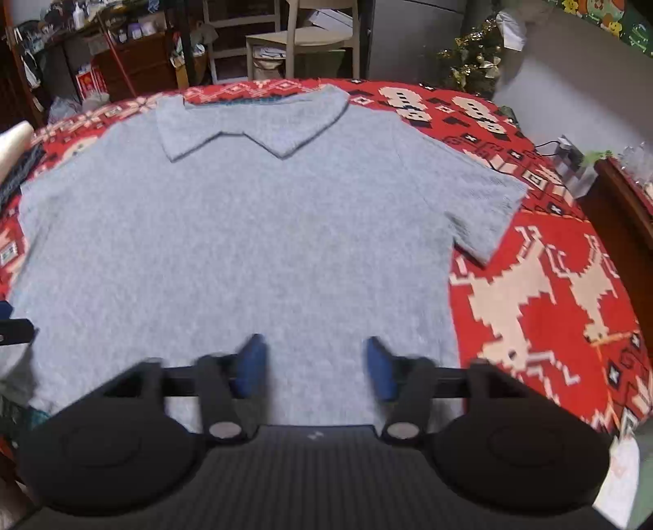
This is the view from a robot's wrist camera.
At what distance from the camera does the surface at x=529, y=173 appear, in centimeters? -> 28.9 cm
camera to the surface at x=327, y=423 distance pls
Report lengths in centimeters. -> 14.4 cm
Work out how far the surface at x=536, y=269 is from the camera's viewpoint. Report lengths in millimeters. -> 203 mm
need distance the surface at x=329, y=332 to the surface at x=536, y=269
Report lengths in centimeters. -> 18.2 cm
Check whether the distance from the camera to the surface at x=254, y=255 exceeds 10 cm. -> yes
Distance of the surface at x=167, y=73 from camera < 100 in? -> yes
